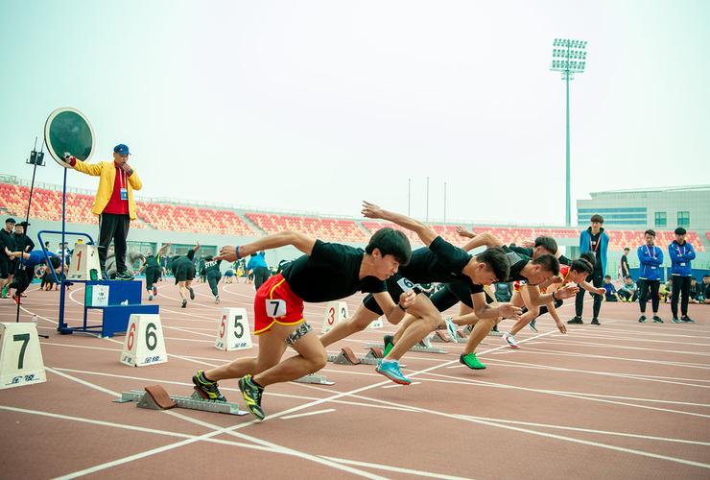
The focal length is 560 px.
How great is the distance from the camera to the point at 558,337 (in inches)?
442

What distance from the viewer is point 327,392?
18.2ft

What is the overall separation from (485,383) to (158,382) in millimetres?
3510

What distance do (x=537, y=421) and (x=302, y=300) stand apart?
7.06 feet

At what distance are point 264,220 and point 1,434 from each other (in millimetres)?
61086

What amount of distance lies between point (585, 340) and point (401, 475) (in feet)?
28.2

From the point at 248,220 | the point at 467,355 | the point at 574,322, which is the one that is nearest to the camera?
the point at 467,355

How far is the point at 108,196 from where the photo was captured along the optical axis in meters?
9.30

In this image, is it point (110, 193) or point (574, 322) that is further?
point (574, 322)

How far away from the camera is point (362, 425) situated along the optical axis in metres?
4.32

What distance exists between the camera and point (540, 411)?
494cm

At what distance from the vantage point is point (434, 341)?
10320 millimetres

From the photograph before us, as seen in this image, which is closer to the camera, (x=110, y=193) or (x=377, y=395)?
(x=377, y=395)

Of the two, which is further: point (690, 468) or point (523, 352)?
point (523, 352)

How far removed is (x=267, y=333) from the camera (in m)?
4.32

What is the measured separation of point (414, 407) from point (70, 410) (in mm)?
2854

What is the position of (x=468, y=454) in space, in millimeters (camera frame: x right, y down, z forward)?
(739, 1394, 3645)

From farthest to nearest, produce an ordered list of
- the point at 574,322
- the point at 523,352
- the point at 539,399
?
the point at 574,322 → the point at 523,352 → the point at 539,399

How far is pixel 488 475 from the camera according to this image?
10.6ft

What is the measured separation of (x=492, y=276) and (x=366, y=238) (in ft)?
202

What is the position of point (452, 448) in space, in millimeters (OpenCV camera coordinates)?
(653, 1399, 3760)

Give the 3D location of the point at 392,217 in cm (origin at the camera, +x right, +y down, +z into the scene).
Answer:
(37, -22, 550)

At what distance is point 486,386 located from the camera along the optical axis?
6066 mm
